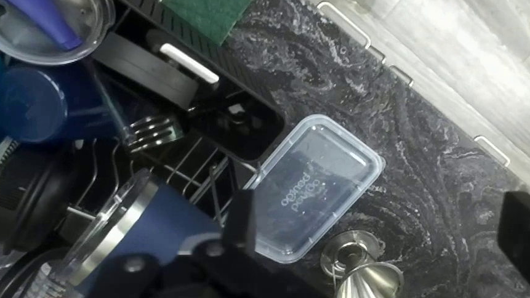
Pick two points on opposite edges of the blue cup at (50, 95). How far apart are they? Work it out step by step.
Physical span ≈ 5.6 cm
Endpoints: (48, 66), (55, 141)
Span in pixels = sqrt((55 - 48)^2 + (141 - 66)^2) = 75 px
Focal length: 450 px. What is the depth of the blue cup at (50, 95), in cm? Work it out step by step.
Distance = focal length * physical span / span in pixels = 450 * 5.6 / 75 = 33.6 cm
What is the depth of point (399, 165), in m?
0.683
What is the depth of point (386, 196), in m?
0.707
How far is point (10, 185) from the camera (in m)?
0.341
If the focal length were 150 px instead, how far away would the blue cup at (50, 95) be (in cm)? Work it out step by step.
Distance = focal length * physical span / span in pixels = 150 * 5.6 / 75 = 11.2 cm
